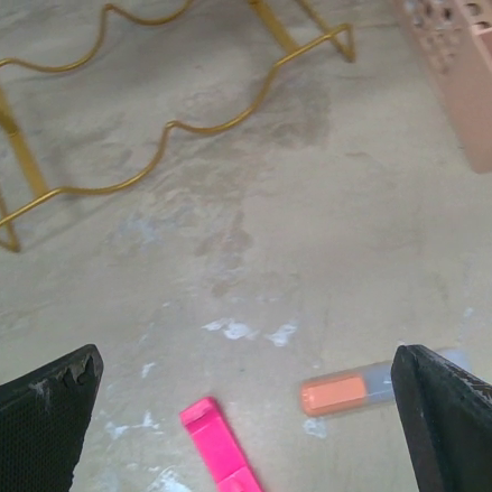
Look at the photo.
**Question:** In a horizontally flipped copy of this photo, is the orange-capped marker near (x=353, y=392) to the right or left of the pink highlighter near (x=231, y=472)?
A: right
B: left
**Answer:** B

**Question:** If the camera photo were rotated 360 degrees, which side of the orange-capped marker near (x=353, y=392) would the pink highlighter near (x=231, y=472) appear on: left or right?
A: left
B: right
**Answer:** A

